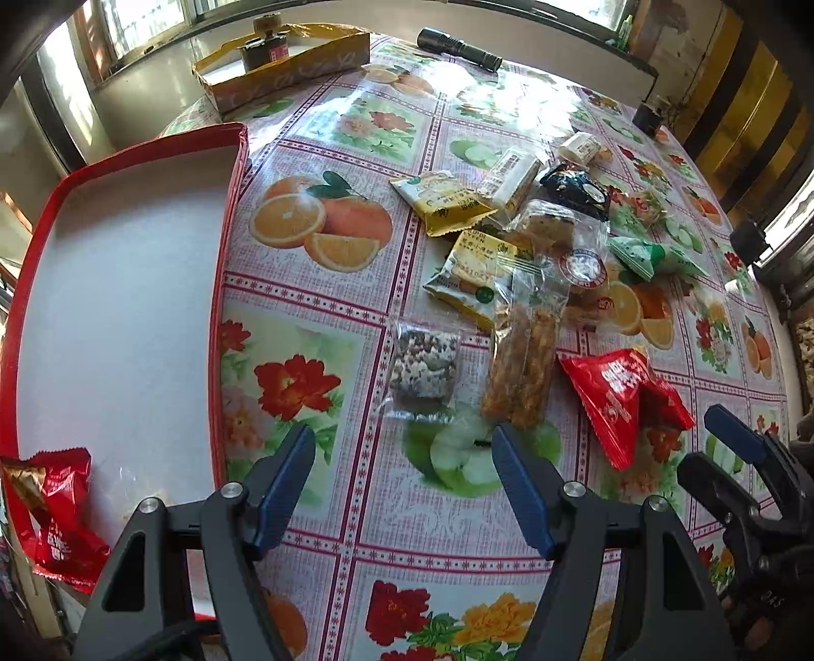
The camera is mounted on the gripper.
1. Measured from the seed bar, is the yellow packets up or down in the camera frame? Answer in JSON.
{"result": "up"}
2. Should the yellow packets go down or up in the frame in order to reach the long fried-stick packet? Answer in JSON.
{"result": "down"}
